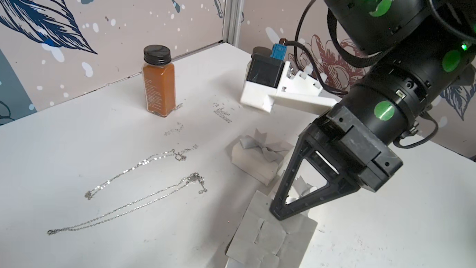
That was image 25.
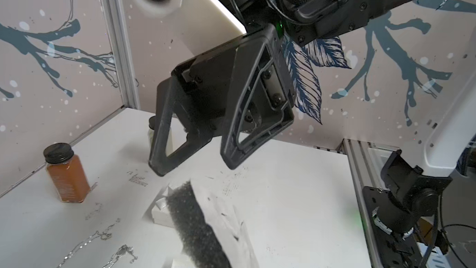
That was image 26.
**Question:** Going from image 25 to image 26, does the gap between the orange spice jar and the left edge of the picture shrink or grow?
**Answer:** shrink

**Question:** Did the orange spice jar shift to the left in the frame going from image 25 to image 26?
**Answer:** yes

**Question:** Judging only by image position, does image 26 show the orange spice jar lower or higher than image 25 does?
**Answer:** lower

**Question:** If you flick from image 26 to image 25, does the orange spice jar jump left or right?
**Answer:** right

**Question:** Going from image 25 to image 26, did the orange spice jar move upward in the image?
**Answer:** no

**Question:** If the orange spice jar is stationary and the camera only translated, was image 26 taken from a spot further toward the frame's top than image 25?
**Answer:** yes

